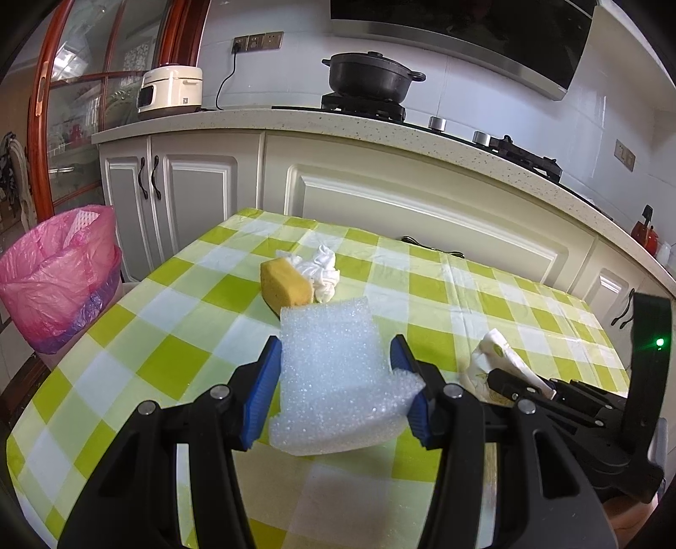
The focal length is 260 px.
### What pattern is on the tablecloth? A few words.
Green and white checks

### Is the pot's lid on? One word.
Yes

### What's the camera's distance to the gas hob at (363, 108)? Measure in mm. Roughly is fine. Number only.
538

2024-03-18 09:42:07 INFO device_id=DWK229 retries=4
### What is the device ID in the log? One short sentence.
The device ID is DWK229.

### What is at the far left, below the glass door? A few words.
A bin with a pink bag

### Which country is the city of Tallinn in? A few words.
Estonia

